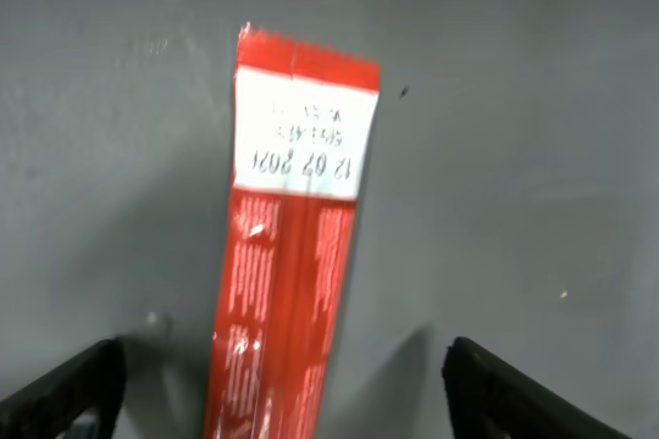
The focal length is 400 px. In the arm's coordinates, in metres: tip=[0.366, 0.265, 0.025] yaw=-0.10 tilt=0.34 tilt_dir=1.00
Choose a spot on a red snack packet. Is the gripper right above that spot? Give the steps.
Red snack packet: pixel (306, 89)
Where the gripper would land: (280, 357)
Offset right in the image ≈ 0.007 m
Offset up in the image ≈ 0.065 m
Image right, in the arm's axes = (cos(yaw), sin(yaw)) = (cos(-0.10), sin(-0.10)) = (0.995, -0.100)
Image up, in the arm's axes = (-sin(yaw), cos(yaw)) = (0.100, 0.995)
Move = offset right × image right + offset up × image up = 0.007 × (0.995, -0.100) + 0.065 × (0.100, 0.995) = (0.013, 0.064) m
Goal = tip + move = (0.366, 0.265) + (0.013, 0.064) = (0.379, 0.329) m
Length of the move = √(0.013² + 0.064²) = 0.065 m
Lined up (within 0.02 m)? 0.065 ≥ 0.02, so no
